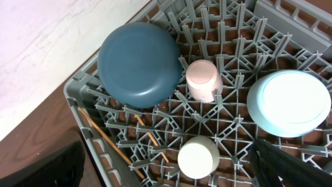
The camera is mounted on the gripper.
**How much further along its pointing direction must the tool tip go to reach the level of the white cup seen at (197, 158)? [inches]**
It's 5.2 in.

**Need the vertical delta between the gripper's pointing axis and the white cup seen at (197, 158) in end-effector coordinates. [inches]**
Around 5.5 in down, I think.

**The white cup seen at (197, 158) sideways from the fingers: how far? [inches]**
It's 2.1 in right.

